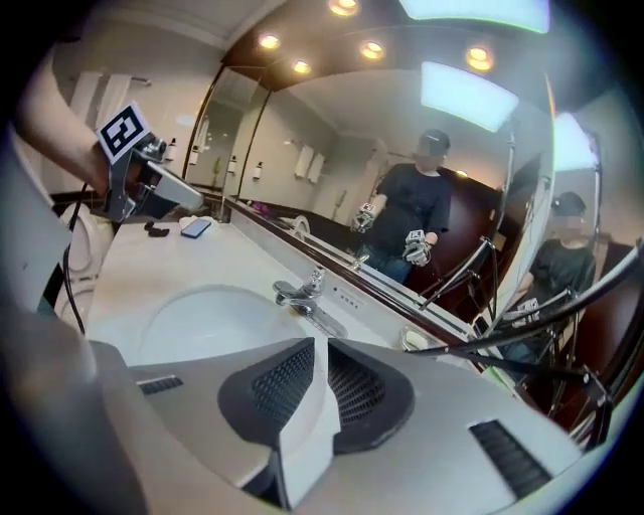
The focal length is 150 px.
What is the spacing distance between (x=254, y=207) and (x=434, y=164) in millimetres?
1523

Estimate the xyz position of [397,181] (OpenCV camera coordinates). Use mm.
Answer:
(495, -515, 891)

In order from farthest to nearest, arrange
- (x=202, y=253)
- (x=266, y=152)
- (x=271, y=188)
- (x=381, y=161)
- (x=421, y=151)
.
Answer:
(x=381, y=161), (x=271, y=188), (x=266, y=152), (x=421, y=151), (x=202, y=253)

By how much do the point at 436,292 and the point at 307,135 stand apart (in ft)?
6.24

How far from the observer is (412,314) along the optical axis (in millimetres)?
332

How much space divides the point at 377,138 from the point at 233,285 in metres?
2.17

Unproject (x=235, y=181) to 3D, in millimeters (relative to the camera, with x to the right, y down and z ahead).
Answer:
(-808, -712, 1198)

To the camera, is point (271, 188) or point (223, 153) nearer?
point (223, 153)

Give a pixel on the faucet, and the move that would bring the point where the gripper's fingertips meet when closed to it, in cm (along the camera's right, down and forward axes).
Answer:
[302, 292], offset (-4.6, 3.0, 26.1)

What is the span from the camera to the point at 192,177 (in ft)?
3.38

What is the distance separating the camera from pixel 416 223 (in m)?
0.87

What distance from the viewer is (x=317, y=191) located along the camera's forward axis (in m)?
1.98

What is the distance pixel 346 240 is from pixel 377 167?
1084 mm

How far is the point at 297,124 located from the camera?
129.1cm

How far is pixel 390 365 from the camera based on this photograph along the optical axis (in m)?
0.06

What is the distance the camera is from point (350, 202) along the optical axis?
1.88 meters

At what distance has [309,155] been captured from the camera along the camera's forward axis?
153.8 centimetres

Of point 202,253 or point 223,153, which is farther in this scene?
point 223,153
